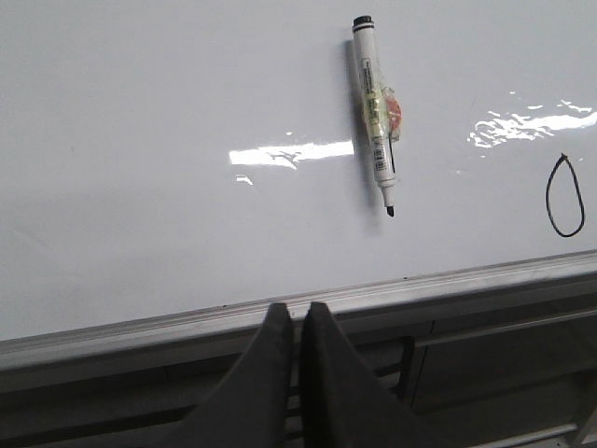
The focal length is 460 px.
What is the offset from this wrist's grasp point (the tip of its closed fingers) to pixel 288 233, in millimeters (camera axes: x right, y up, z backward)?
(-7, 13, -214)

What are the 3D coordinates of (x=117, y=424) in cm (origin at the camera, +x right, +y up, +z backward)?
(-15.9, -19.1, -40.6)

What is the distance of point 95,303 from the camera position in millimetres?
307

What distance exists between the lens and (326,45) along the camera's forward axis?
0.328m

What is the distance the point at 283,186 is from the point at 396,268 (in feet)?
0.352

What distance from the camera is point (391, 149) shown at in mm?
320

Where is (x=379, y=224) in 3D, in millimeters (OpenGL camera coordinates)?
(60, -14, -343)

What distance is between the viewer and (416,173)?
1.138 feet

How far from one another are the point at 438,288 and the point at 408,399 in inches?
8.58

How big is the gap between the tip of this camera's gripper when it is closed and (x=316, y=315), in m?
0.015

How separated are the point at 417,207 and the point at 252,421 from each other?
300 mm

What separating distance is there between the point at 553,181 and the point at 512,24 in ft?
0.413

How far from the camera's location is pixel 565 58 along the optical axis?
0.364 meters

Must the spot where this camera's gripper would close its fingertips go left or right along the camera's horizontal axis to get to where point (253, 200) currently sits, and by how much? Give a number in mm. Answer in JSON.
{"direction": "left", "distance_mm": 32}

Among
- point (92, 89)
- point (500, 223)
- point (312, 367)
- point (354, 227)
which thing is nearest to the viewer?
point (312, 367)

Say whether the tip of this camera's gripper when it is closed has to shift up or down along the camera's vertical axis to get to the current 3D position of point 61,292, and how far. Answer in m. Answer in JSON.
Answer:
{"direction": "down", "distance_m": 0.024}

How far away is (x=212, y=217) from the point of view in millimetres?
319

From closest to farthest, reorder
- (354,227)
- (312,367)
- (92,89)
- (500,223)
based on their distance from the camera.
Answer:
(312,367)
(92,89)
(354,227)
(500,223)

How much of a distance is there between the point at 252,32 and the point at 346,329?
0.768 feet

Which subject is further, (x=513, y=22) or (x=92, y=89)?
(x=513, y=22)

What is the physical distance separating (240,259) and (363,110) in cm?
13.7

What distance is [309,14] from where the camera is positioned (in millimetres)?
325

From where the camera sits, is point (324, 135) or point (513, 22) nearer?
point (324, 135)

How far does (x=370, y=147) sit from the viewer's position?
33.6 cm

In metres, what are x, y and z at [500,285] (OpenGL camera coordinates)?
(0.156, -0.062, -0.360)

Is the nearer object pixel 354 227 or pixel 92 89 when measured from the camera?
pixel 92 89

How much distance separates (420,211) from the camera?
0.349 meters
